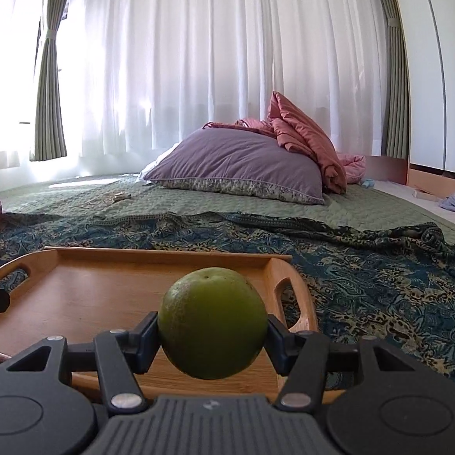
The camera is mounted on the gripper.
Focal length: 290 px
Q1. If your backpack had only a little room left, which would be harder to squeeze in: the green fruit at pixel (212, 318) or the purple pillow at pixel (221, 160)?
A1. The purple pillow.

Q2. If an opening were sized for the purple pillow at pixel (221, 160) but the green fruit at pixel (212, 318) needed to pass through, would it be too narrow or too wide?
A2. Too wide.

Q3. To drag the wooden tray at pixel (76, 294) away from the centre of the photo, which way should it be pulled, right or left?
A3. Left.

